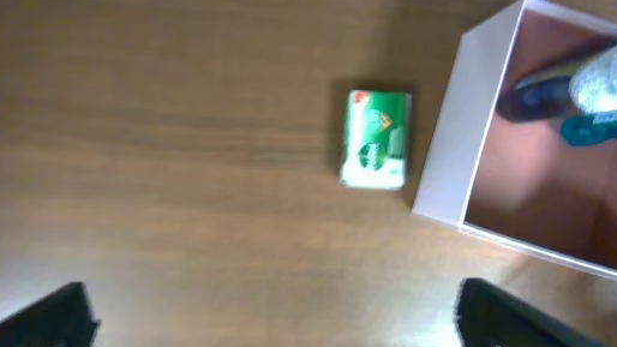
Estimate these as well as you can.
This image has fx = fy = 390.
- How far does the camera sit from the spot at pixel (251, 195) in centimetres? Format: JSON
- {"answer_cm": 38.1}
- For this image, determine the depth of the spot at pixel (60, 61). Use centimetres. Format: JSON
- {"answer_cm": 35.6}
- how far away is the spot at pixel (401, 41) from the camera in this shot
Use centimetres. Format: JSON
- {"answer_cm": 39.8}
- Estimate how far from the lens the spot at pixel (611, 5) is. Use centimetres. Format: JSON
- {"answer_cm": 42.6}
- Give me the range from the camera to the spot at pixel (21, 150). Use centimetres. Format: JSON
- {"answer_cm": 35.2}
